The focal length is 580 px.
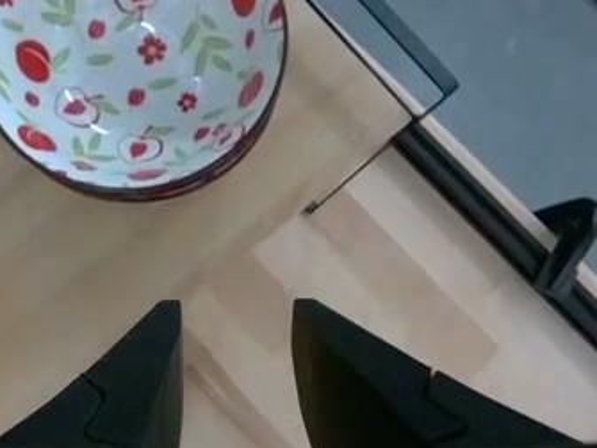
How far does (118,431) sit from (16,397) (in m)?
0.229

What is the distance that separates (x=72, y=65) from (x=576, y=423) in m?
0.429

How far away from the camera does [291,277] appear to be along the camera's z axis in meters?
0.438

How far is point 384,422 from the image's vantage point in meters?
0.077

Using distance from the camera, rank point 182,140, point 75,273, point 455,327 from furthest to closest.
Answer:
1. point 455,327
2. point 75,273
3. point 182,140

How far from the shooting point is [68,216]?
27.2 cm

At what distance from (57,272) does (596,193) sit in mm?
1563

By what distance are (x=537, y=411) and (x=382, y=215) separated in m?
0.181

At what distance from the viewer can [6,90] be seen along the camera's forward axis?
0.209 metres

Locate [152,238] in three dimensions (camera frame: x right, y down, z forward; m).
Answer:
(-0.072, 0.007, 0.279)

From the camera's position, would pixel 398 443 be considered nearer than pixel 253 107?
Yes

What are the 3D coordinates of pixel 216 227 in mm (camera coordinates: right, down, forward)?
(-41, 2, 287)

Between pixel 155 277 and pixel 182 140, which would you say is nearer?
pixel 182 140

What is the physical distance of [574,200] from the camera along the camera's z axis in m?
0.478

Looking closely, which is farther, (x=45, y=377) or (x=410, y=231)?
(x=410, y=231)

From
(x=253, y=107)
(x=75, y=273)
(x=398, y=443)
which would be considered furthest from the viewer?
(x=75, y=273)

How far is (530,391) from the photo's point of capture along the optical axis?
45.9 cm

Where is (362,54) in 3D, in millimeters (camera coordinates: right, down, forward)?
(33, -91, 323)

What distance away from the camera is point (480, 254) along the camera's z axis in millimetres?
473

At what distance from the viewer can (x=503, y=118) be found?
1.575m

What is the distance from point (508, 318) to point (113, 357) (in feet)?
1.418

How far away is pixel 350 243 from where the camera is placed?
45.2 cm

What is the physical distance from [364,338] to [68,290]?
209mm
